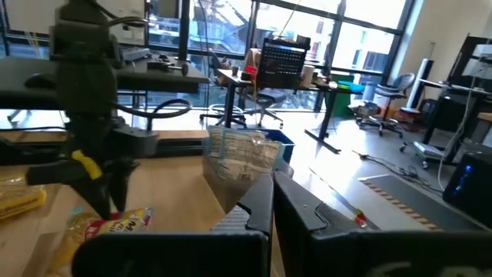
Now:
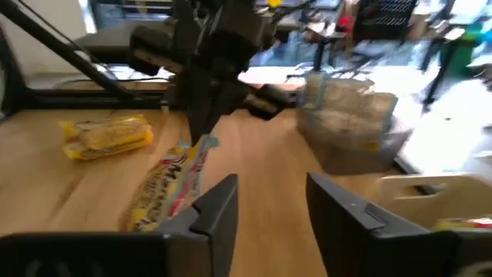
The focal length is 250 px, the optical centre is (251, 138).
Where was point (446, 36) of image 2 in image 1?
[330, 84]
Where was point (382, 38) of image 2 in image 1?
[279, 87]
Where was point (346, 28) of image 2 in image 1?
[251, 76]
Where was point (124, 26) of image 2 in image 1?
[9, 65]
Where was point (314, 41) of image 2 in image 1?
[224, 86]
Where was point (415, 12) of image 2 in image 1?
[305, 65]
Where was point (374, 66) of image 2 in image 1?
[278, 107]
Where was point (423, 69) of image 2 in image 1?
[317, 109]
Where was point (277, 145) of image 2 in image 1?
[185, 193]
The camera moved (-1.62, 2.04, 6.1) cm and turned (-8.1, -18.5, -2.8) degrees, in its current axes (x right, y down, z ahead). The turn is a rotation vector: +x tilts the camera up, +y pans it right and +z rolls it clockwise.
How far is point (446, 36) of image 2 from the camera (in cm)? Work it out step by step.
Same point in image 1: (330, 84)
Lens distortion: small
Without the rotation = (330, 84) rotated by (8.1, 18.5, 2.8) degrees = (444, 38)
Parallax in x = 444 - 446 = -2 px, too small to triangulate
Depth by eye: about 217.9 cm
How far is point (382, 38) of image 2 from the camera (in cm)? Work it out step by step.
Same point in image 1: (279, 87)
Lens distortion: small
Without the rotation = (279, 87) rotated by (8.1, 18.5, 2.8) degrees = (374, 45)
Parallax in x = 374 - 382 = -8 px, too small to triangulate
Depth by eye: about 201.7 cm
